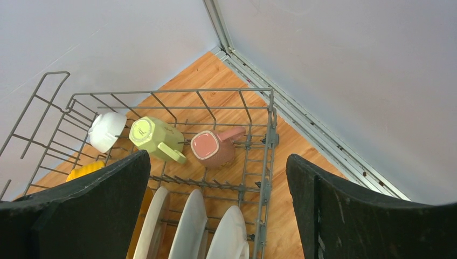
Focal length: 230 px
### Panning which way, left or right, would carry the white bowl at (106, 131) out of view before it ever reaches the centre?
Right.

### If this photo were printed on thin paper and viewed from the printed side, on which side would the white bowl at (106, 131) be: right or left?
Left.

